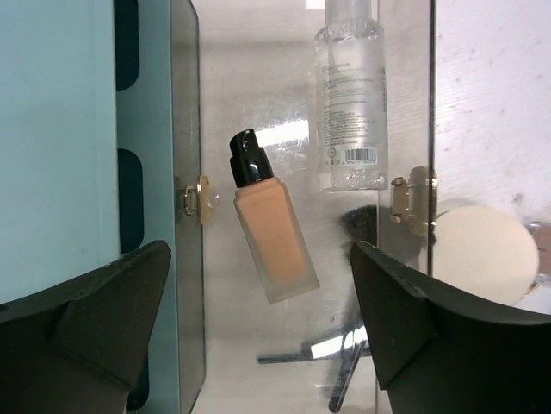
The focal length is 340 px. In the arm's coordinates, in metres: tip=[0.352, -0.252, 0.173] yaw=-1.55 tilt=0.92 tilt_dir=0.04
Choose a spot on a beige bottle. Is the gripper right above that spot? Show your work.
Beige bottle: pixel (271, 225)
Where the gripper would land: (269, 242)
Offset right in the image ≈ 0.001 m
Offset up in the image ≈ 0.010 m
Image right, in the arm's axes = (cos(yaw), sin(yaw)) = (cos(-1.55), sin(-1.55)) = (0.021, -1.000)
Image up, in the arm's axes = (-sin(yaw), cos(yaw)) = (1.000, 0.021)
Move = offset right × image right + offset up × image up = 0.001 × (0.021, -1.000) + 0.010 × (1.000, 0.021) = (0.010, -0.001) m
Target = tip + move = (0.352, -0.252) + (0.010, -0.001) = (0.362, -0.253) m
Length of the move = √(0.010² + (-0.001)²) = 0.010 m
Lined up (within 0.02 m)? 0.010 < 0.02, so yes
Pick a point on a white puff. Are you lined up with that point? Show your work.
White puff: pixel (482, 254)
Where the gripper would land: (269, 242)
Offset right in the image ≈ 0.174 m
Offset up in the image ≈ -0.017 m
Image right, in the arm's axes = (cos(yaw), sin(yaw)) = (cos(-1.55), sin(-1.55)) = (0.021, -1.000)
Image up, in the arm's axes = (-sin(yaw), cos(yaw)) = (1.000, 0.021)
Move = offset right × image right + offset up × image up = 0.174 × (0.021, -1.000) + (-0.017) × (1.000, 0.021) = (-0.013, -0.174) m
Target = tip + move = (0.352, -0.252) + (-0.013, -0.174) = (0.339, -0.426) m
Length of the move = √((-0.013)² + (-0.174)²) = 0.174 m
Lined up (within 0.02 m)? 0.174 ≥ 0.02, so no
